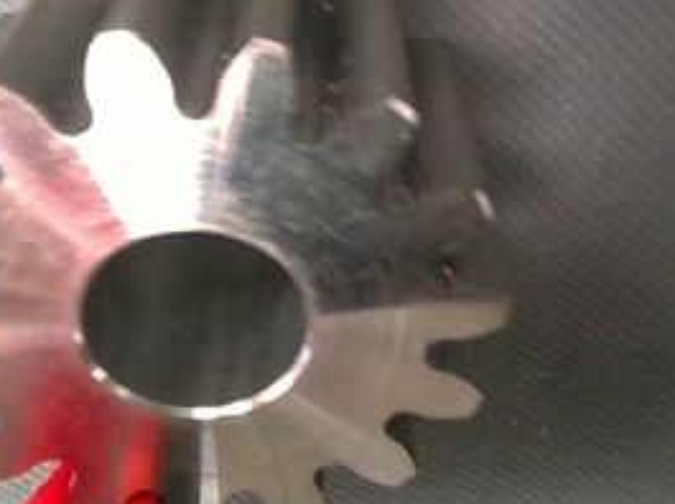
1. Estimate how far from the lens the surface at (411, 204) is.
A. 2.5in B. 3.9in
A
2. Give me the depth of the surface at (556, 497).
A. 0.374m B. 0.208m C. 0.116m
C
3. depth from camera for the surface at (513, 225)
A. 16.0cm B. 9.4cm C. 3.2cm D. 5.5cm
B
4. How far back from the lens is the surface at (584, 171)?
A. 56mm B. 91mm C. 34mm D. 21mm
B
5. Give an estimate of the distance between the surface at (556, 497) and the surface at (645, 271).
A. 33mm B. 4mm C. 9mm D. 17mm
A
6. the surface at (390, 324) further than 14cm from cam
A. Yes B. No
B
